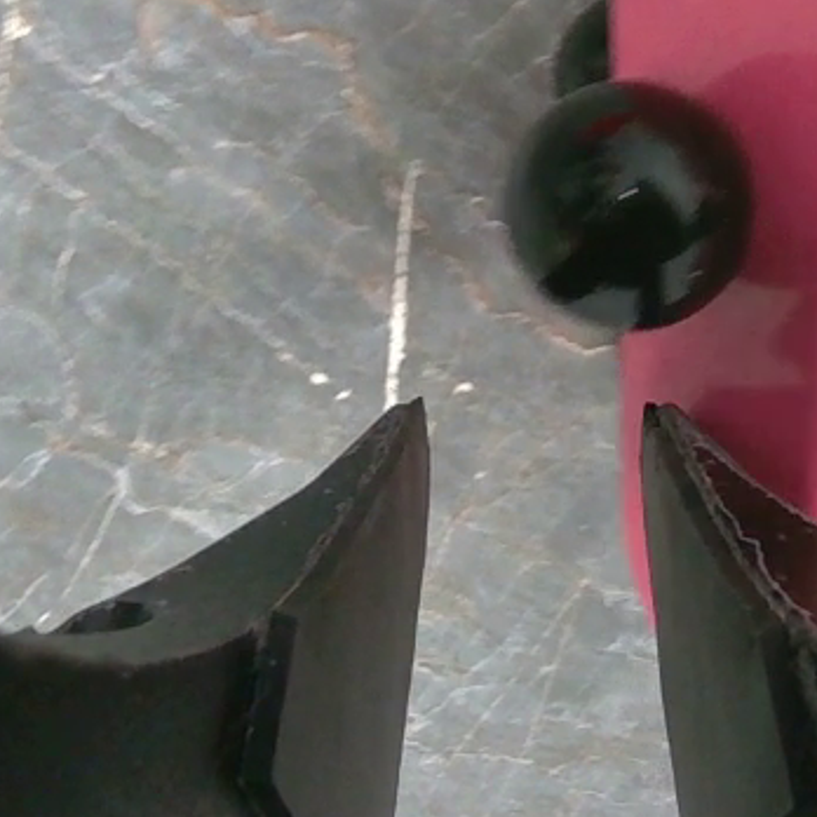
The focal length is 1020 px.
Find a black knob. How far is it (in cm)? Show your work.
Pixel: (628, 181)
Endpoints: (527, 143), (737, 269)
Size in pixels = √((737 − 527)² + (269 − 143)²) = 245 px
Physical size ≈ 2.9 cm
Distance from the camera = focal length × physical size / size in pixels = 1020 × 2.9 / 245 = 12.1 cm
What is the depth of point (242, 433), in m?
0.216
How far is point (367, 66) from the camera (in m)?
0.199
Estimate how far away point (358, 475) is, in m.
0.110
